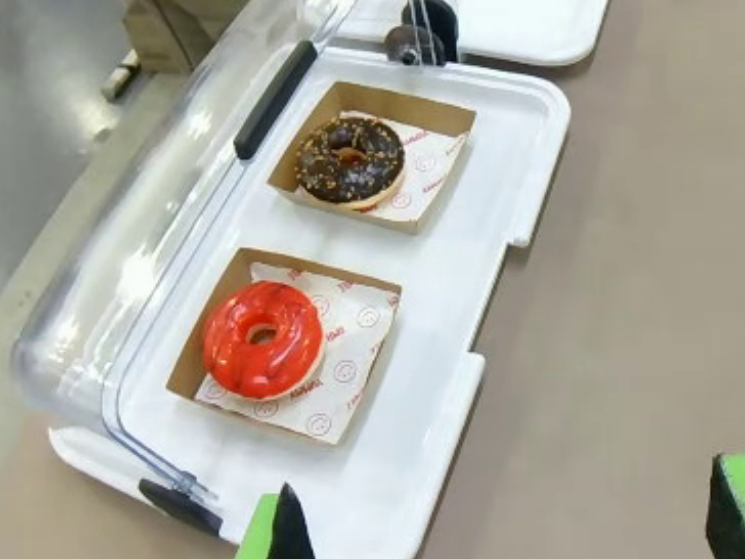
What displacement of the red glazed donut near column 263, row 349, in camera-frame left/right, up/down and forward/back, would make it coincide with the chocolate sprinkled donut near column 353, row 158? Measure in centimeters. No need to be exact. right: 5 cm, up: 15 cm, forward: 10 cm
Relative to the red glazed donut near column 263, row 349, how far left/right, up/down and forward/back is the white tray near column 367, row 488, using the camera's directions? Measure in centimeters. No need to be exact. right: 8 cm, down: 9 cm, back: 3 cm
At a 6.7 cm opening, is the red glazed donut near column 263, row 349 too wide for the gripper fingers? (Y/N) Y
Can you confirm whether the chocolate sprinkled donut near column 353, row 158 is wider than 4 cm? (Y/N) Y
